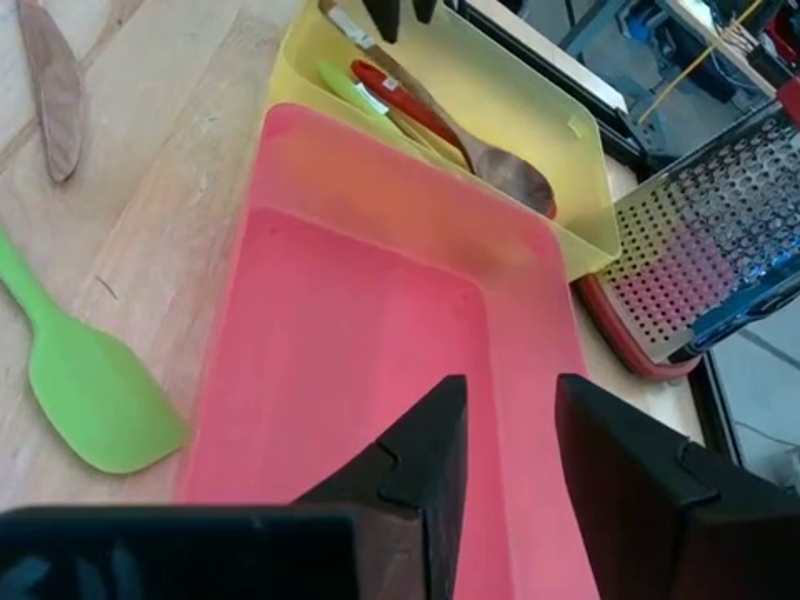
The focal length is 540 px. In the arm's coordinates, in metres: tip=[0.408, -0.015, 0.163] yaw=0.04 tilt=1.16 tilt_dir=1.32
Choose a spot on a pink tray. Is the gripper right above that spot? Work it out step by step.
Pink tray: pixel (397, 290)
Where the gripper would land: (257, 575)
Error right in the picture: about 0.044 m
Error up in the picture: about 0.168 m
Picture right, in the arm's axes = (cos(yaw), sin(yaw)) = (cos(0.04), sin(0.04)) = (0.999, 0.040)
Picture up, in the arm's axes = (-sin(yaw), cos(yaw)) = (-0.040, 0.999)
Move = error right * picture right + error up * picture up = 0.044 * (0.999, 0.040) + 0.168 * (-0.040, 0.999) = (0.037, 0.170) m
Target = tip + move = (0.408, -0.015) + (0.037, 0.170) = (0.445, 0.155) m
Length of the move = sqrt(0.037^2 + 0.170^2) = 0.174 m
Lined up (within 0.02 m)? 0.174 >= 0.02, so no
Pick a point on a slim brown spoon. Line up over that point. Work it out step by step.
Slim brown spoon: pixel (512, 175)
Where the gripper would land: (257, 575)
Error right in the picture: about 0.115 m
Error up in the picture: about 0.297 m
Picture right, in the arm's axes = (cos(yaw), sin(yaw)) = (cos(0.04), sin(0.04)) = (0.999, 0.040)
Picture up, in the arm's axes = (-sin(yaw), cos(yaw)) = (-0.040, 0.999)
Move = error right * picture right + error up * picture up = 0.115 * (0.999, 0.040) + 0.297 * (-0.040, 0.999) = (0.103, 0.301) m
Target = tip + move = (0.408, -0.015) + (0.103, 0.301) = (0.511, 0.286) m
Length of the move = sqrt(0.103^2 + 0.301^2) = 0.318 m
Lined up already (within 0.02 m)? 0.318 >= 0.02, so no
